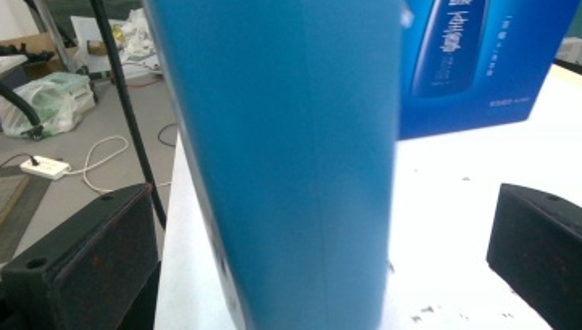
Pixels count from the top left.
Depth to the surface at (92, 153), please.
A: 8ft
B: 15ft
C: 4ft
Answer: A: 8ft
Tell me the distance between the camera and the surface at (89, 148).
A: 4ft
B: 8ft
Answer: B: 8ft
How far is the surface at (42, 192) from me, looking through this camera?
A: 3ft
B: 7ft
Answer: B: 7ft
